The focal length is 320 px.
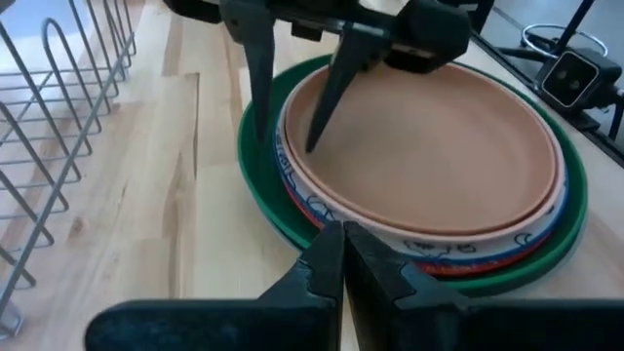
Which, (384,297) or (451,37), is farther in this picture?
(451,37)

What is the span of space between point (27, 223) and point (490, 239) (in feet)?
1.006

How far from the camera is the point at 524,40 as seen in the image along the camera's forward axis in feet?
6.648

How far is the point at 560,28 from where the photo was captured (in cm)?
210.3

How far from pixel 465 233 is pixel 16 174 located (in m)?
0.337

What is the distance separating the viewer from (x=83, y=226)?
8.93 inches

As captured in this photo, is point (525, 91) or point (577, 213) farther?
point (525, 91)

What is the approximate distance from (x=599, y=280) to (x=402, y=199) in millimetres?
140

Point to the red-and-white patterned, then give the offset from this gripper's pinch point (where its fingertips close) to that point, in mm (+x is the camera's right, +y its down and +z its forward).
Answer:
(458, 255), offset (66, 22, 58)

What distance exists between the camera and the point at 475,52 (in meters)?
0.411

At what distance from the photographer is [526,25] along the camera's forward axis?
7.485 feet

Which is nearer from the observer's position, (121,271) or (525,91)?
(121,271)

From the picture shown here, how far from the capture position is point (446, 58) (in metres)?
0.193

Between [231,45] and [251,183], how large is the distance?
0.281m

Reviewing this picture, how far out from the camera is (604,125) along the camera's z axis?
311 millimetres

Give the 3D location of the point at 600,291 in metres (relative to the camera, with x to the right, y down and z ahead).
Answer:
(0.186, 0.073, 0.204)

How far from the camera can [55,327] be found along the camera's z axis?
0.182 meters

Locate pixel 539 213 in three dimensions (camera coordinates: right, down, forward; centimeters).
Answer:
(13.1, 2.0, 18.2)
